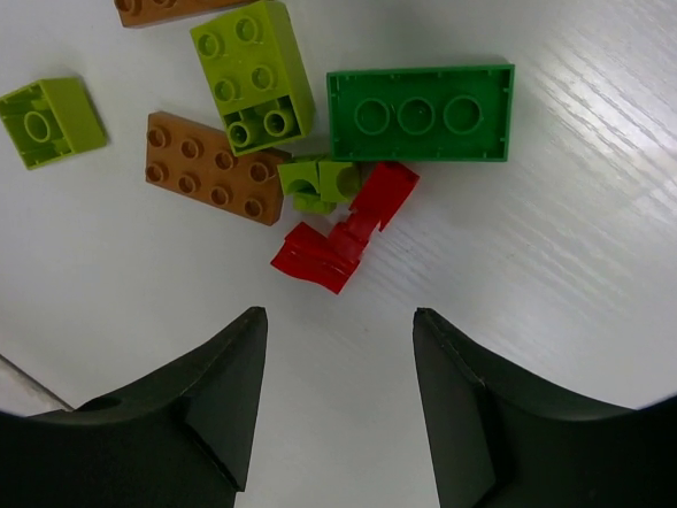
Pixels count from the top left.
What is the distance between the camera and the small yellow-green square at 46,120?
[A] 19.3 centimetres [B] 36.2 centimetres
A
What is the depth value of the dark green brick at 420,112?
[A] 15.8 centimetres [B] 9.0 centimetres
A
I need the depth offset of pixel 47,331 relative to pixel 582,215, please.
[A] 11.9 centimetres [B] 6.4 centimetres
A
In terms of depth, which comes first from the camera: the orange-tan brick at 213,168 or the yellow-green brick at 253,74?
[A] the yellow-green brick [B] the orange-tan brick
A
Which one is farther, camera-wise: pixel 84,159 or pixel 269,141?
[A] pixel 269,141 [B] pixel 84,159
B
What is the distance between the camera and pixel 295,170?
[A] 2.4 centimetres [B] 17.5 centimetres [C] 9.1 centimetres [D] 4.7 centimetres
B
